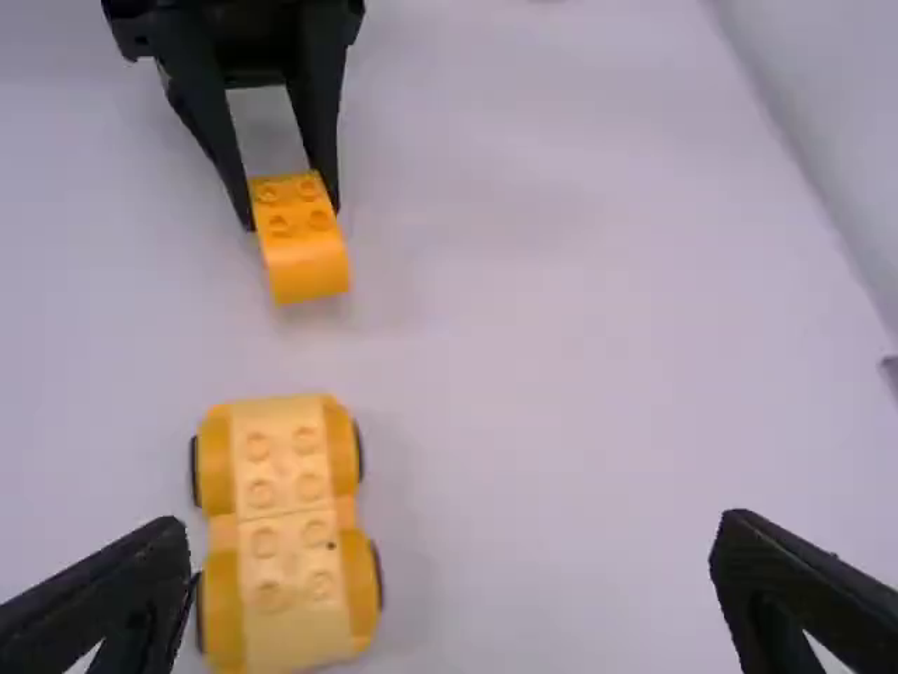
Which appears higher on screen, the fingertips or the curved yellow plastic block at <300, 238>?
the curved yellow plastic block at <300, 238>
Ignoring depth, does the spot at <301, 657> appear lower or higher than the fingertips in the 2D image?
lower
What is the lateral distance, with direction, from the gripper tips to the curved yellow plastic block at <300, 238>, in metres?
left 0.060
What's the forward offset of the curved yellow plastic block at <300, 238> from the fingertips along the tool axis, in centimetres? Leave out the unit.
14.2
